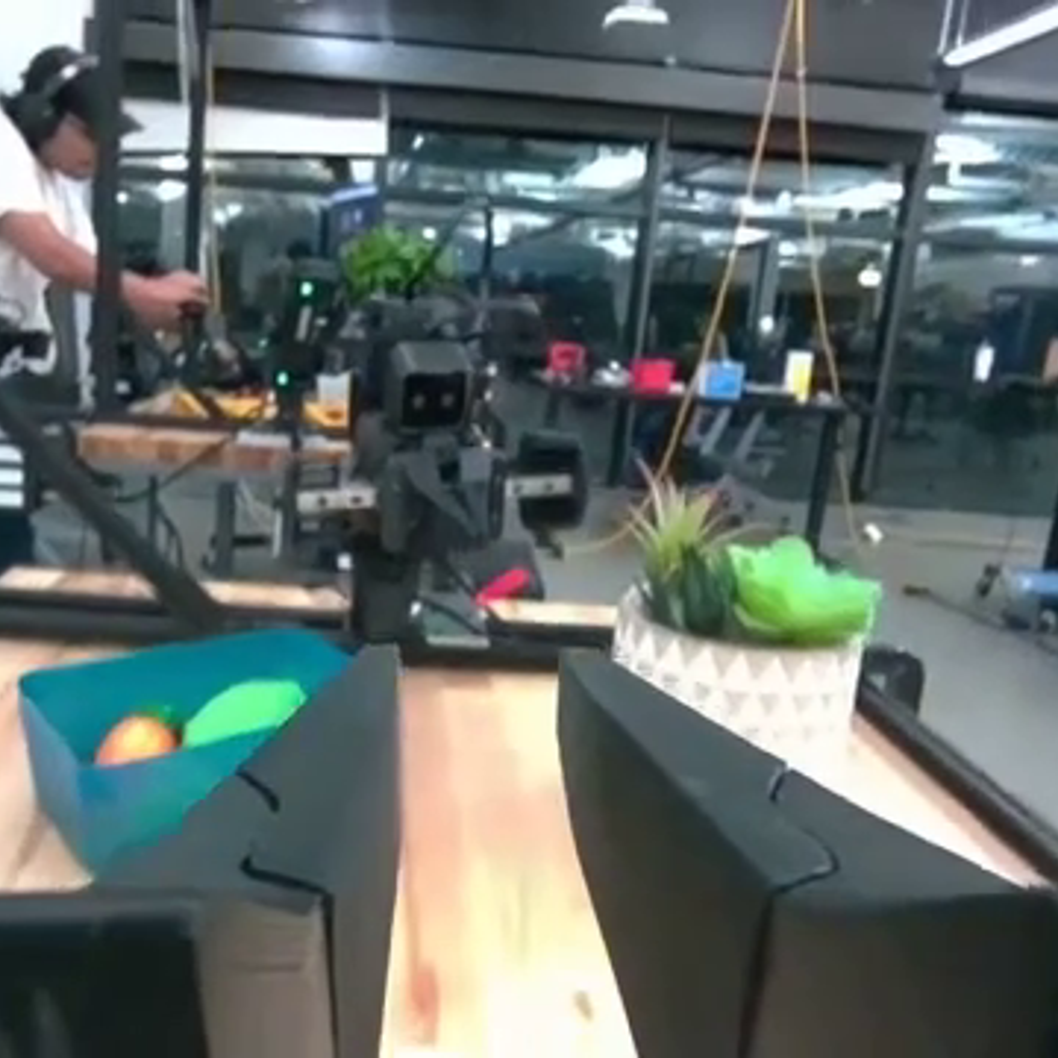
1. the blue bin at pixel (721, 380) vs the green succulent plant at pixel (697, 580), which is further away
The blue bin is farther.
